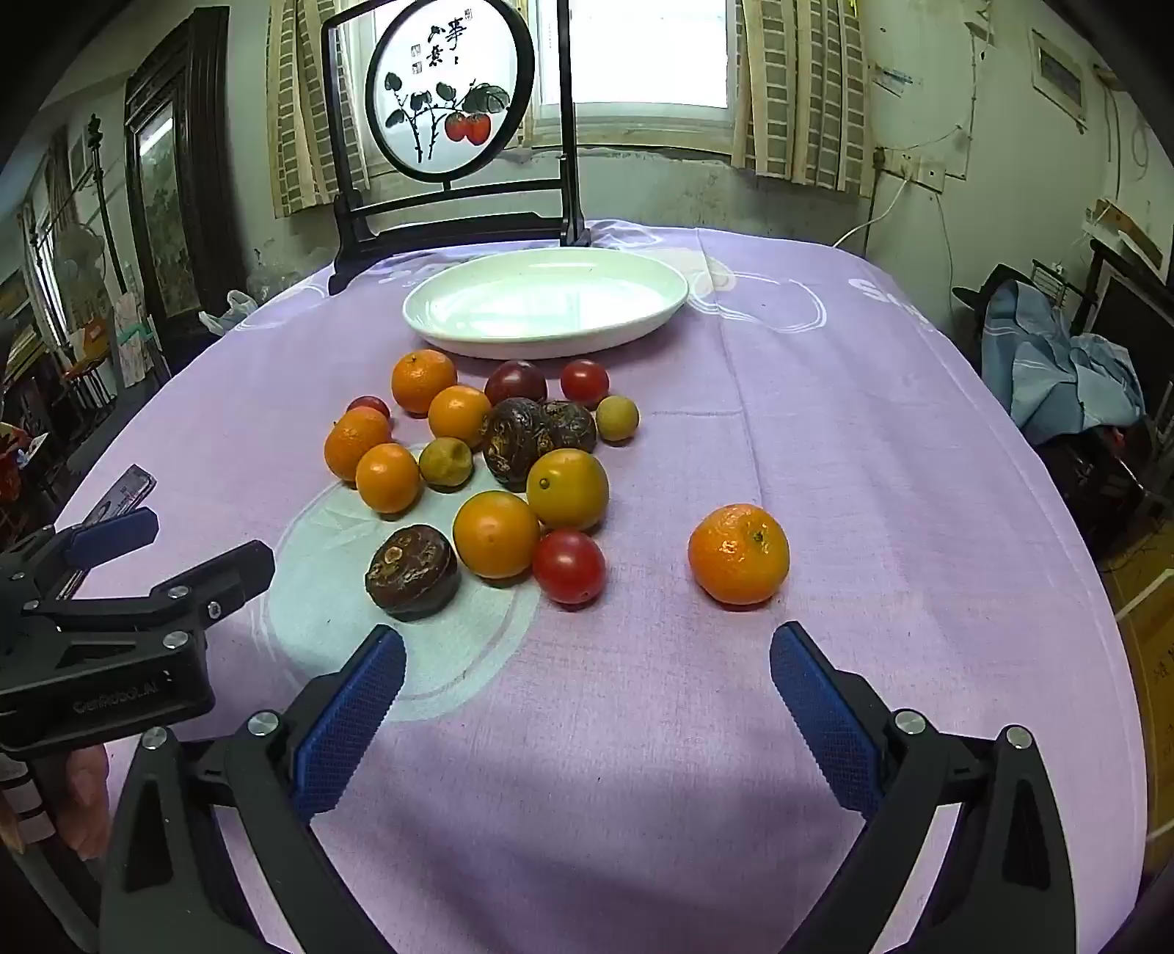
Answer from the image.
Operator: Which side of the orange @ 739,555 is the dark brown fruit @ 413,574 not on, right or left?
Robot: right
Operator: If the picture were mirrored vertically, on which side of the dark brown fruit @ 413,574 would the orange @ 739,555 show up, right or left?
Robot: right
